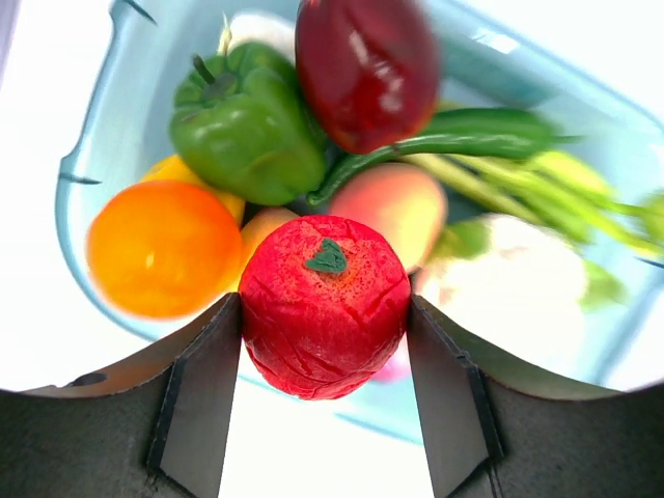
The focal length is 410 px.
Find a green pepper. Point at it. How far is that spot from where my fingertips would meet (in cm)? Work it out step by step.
Where the fingertips would meet: at (328, 305), depth ~ 14.9 cm
Green pepper: at (243, 129), depth ~ 21.0 cm
Ahead = object depth - fingertip depth = 21.0 - 14.9 = 6.1 cm
Right of the fingertips ~ -4.5 cm
Down from the fingertips ~ -8.4 cm
Total distance = sqrt(ahead**2 + right**2 + down**2) = sqrt(6.1**2 + (-4.5)**2 + (-8.4)**2) = 11.3 cm
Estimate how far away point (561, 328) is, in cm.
27.6
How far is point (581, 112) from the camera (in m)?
0.245
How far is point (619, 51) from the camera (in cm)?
30.8
